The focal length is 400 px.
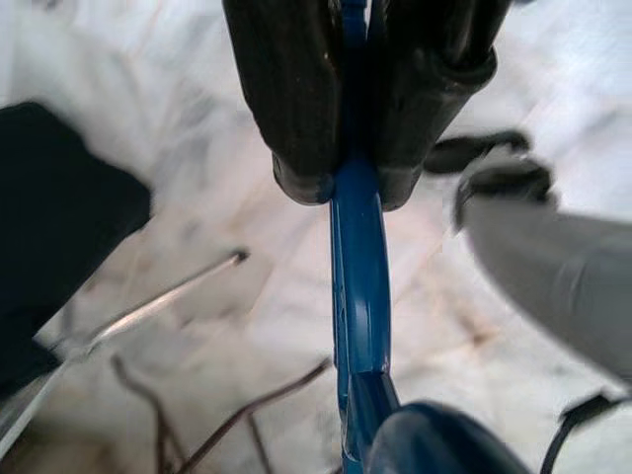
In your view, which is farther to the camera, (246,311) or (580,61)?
(246,311)

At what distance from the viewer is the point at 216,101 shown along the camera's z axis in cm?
71.6

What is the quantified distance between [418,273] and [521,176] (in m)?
0.409

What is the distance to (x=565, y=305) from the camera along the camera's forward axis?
20.9cm

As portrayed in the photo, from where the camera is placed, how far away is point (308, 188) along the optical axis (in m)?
0.079

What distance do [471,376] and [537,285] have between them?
2.348ft

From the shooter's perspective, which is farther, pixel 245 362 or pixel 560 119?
pixel 245 362

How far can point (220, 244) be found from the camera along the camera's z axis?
2.694ft

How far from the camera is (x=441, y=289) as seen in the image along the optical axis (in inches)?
30.14

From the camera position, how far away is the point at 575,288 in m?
0.204

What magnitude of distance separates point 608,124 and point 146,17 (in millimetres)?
759

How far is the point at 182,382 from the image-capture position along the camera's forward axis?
34.83 inches

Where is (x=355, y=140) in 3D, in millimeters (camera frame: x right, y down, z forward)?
(7, -17, 75)

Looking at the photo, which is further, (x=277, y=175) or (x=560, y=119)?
(x=560, y=119)

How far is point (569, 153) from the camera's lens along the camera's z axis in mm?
636

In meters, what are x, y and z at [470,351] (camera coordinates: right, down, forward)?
(0.320, 0.249, 0.828)

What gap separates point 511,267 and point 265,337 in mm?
689
